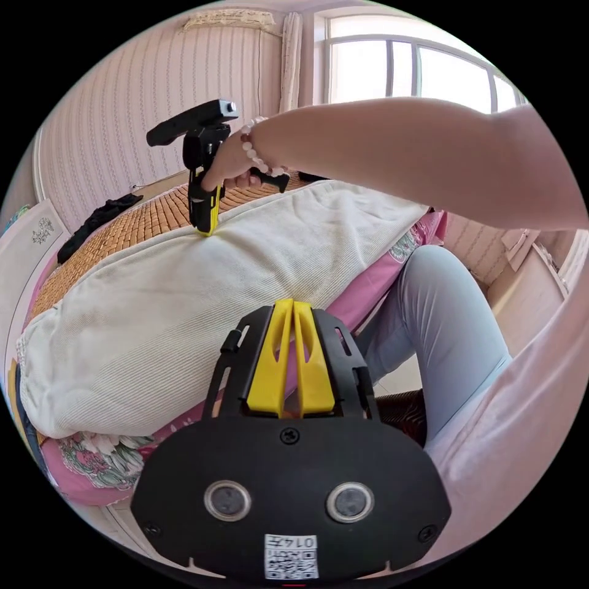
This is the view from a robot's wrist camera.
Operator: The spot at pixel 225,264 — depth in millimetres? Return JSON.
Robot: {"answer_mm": 219}
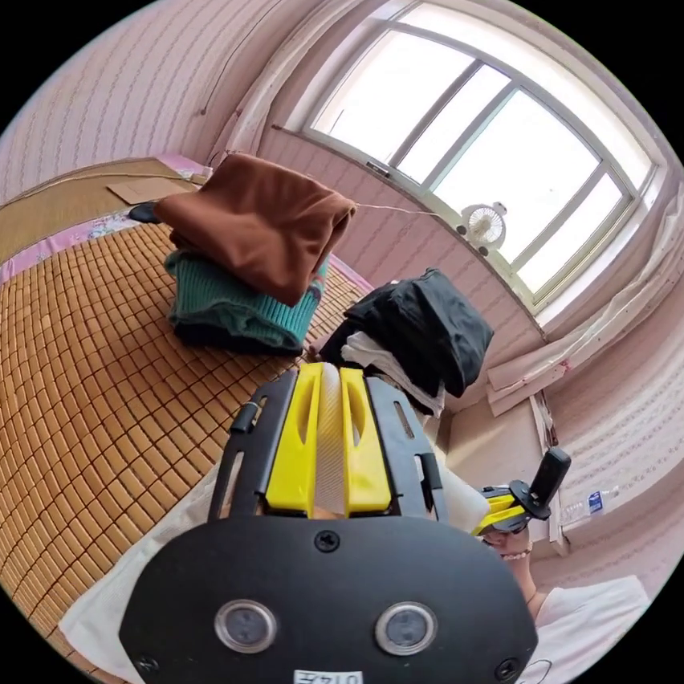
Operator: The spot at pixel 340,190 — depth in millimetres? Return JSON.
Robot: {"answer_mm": 1314}
